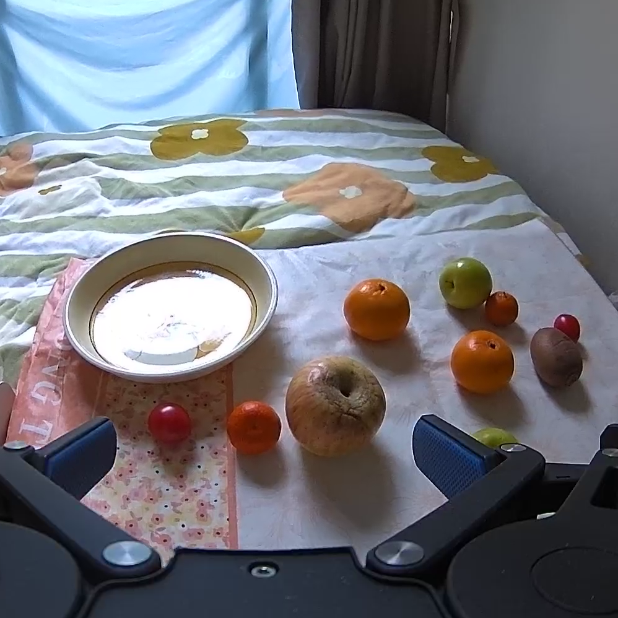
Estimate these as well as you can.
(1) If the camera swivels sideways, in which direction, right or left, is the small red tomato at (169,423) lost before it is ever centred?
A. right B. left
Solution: A.
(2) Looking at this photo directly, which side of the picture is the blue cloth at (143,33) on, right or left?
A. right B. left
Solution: B.
